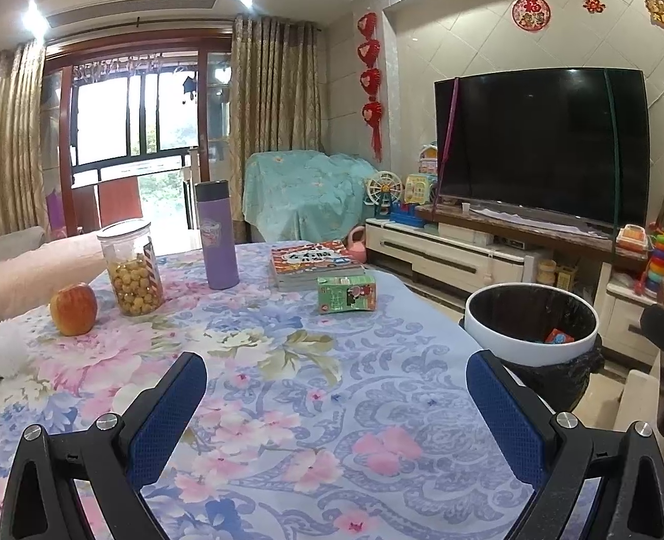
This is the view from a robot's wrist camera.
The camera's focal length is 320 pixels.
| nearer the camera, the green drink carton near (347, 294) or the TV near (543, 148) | The green drink carton. |
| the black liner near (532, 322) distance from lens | 16.8 inches. |
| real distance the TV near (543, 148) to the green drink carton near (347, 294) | 51.3 inches. |
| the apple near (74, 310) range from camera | 14.8 inches. |
